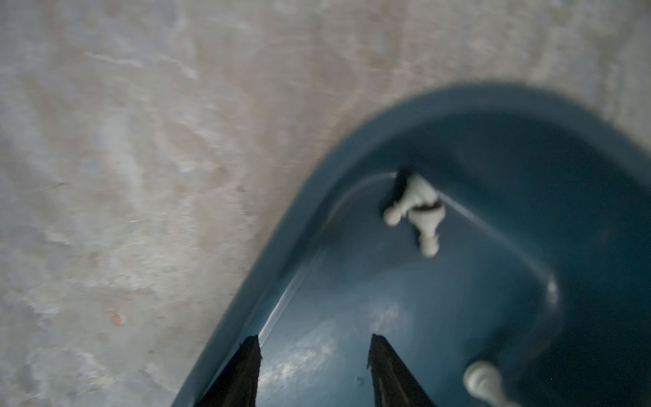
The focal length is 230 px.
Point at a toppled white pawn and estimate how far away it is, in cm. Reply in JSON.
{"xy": [421, 195], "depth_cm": 11.5}
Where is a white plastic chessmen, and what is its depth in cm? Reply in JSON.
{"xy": [482, 378], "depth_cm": 12.9}
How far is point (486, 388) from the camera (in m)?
0.129
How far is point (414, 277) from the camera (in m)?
0.126
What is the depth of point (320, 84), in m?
0.111
